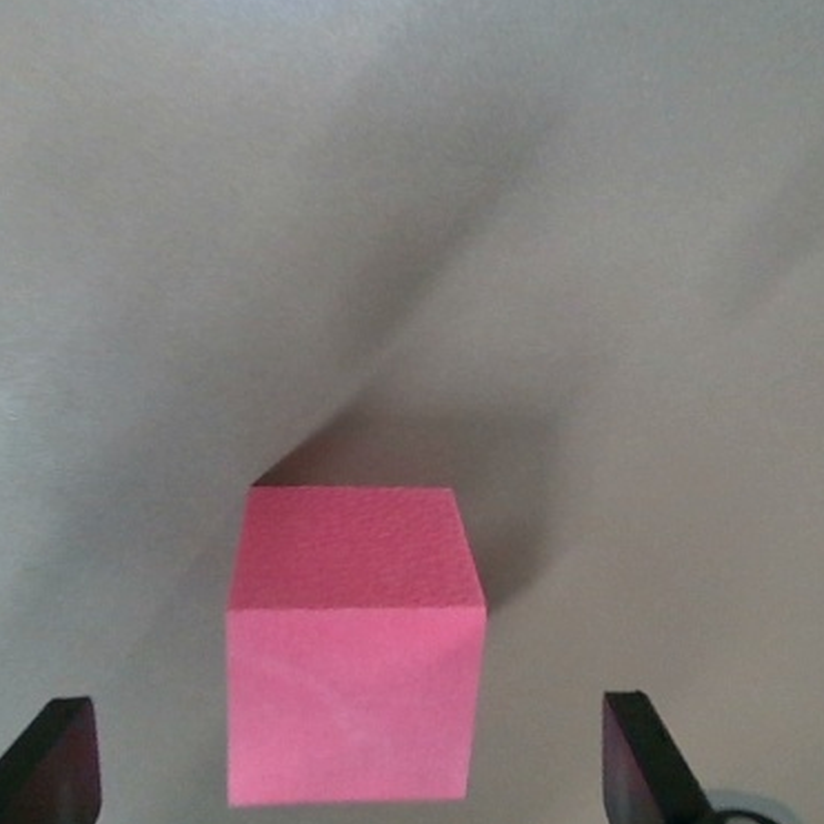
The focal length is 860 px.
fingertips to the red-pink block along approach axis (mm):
26
